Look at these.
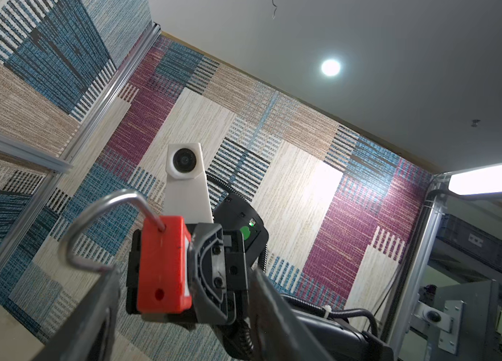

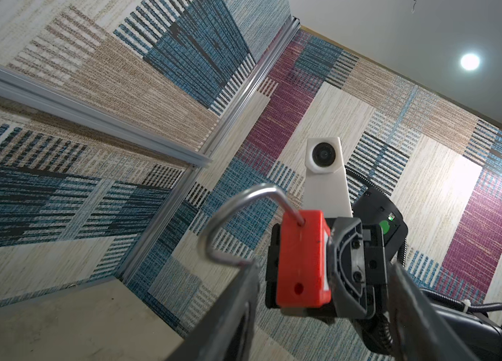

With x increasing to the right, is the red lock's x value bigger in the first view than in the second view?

no

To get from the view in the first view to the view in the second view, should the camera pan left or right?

left

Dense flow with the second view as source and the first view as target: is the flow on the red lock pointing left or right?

left

